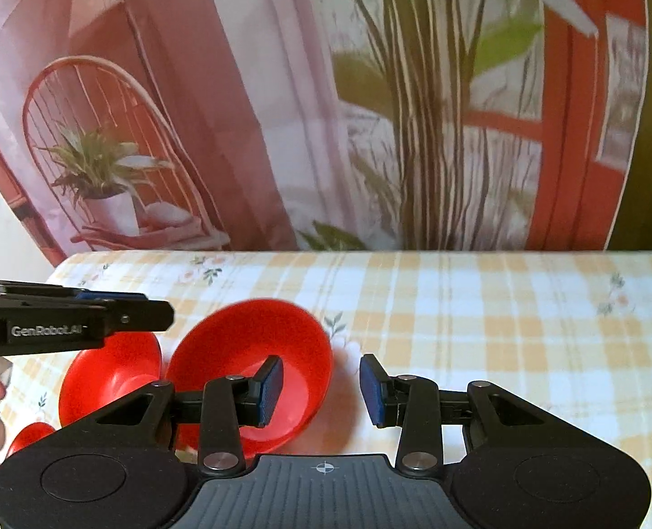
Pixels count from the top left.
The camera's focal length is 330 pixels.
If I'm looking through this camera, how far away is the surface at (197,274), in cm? 36.7 cm
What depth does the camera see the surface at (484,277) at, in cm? 28.1 cm
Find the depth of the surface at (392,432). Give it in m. 0.201 m
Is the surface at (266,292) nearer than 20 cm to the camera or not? no
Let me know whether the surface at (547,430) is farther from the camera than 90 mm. no
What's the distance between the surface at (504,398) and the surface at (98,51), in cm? 49.4 cm
